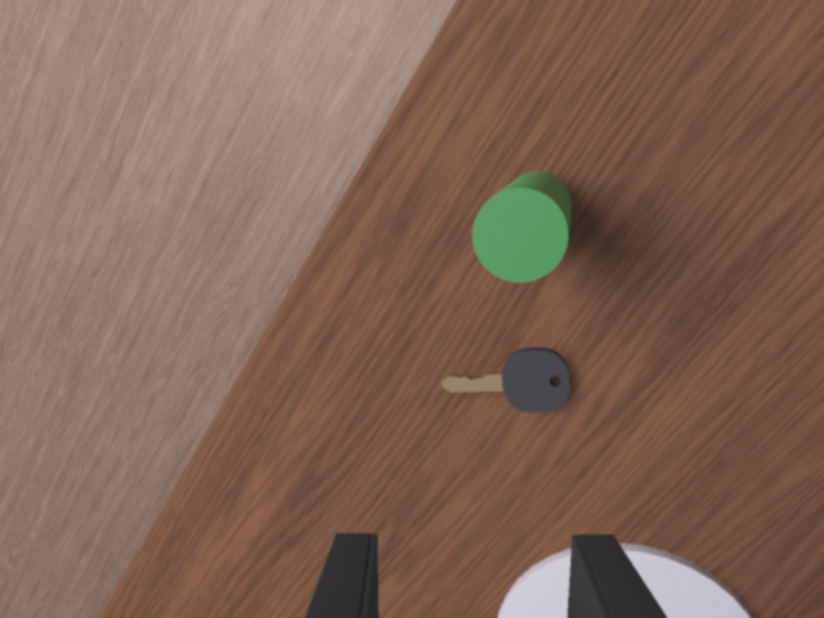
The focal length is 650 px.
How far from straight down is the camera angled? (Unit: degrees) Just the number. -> 21
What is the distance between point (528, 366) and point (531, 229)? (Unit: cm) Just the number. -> 8.1
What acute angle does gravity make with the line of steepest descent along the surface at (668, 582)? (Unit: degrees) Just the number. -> 90
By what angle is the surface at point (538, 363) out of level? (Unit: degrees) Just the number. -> 0
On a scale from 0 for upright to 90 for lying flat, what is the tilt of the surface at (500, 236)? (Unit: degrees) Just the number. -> 90
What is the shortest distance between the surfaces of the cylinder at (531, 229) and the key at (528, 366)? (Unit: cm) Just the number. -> 3.6
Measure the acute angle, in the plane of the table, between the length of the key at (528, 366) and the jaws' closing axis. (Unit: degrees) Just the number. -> 7
